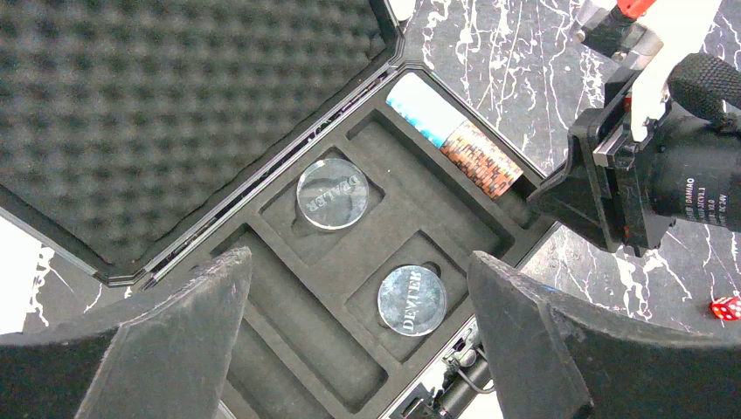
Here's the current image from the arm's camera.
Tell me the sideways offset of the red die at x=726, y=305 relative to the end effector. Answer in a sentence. Lining my fingers up with the red die at x=726, y=305 takes a sideways move of 14.1 inches to the right.
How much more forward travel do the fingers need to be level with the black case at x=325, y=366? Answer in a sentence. The gripper's remaining advance to be level with the black case at x=325, y=366 is 0.8 inches.
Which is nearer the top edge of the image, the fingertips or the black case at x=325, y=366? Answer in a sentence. The fingertips are closer to the top edge than the black case at x=325, y=366.
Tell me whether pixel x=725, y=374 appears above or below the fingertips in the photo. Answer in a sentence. Pixel x=725, y=374 appears below the fingertips in the photo.
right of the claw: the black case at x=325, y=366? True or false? false
